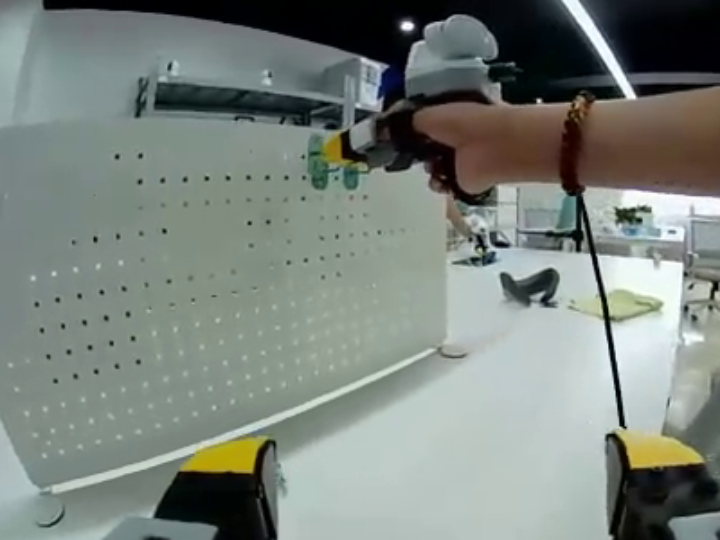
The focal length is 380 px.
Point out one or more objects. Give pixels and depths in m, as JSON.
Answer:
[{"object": "yellow cloth", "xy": [625, 303], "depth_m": 0.828}, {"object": "white perforated mounting plate", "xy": [191, 290], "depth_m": 0.390}, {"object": "white worktop", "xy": [443, 445], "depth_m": 0.403}]

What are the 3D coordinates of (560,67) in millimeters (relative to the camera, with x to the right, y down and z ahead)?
(2524, -2707, 3977)

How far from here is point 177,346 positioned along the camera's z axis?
1.252 ft

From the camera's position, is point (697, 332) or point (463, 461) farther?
point (697, 332)

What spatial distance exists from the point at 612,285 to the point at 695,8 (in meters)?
3.275

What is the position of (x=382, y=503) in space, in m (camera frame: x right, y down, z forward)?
(0.012, 0.224, 0.317)

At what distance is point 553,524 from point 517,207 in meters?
5.056

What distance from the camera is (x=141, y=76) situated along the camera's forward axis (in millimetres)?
2191

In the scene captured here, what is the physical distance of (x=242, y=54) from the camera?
2.715 metres

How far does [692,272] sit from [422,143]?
145.50 inches

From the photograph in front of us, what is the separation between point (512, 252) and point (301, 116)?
222.8 centimetres

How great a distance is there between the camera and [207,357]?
0.407 metres

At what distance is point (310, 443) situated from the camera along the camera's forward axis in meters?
0.425

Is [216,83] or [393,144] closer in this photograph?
[393,144]

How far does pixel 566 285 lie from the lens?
1.121 m

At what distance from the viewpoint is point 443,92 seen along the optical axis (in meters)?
0.270

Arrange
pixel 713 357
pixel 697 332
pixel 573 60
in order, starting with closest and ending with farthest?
pixel 713 357 → pixel 697 332 → pixel 573 60

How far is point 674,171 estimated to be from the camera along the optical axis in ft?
0.514
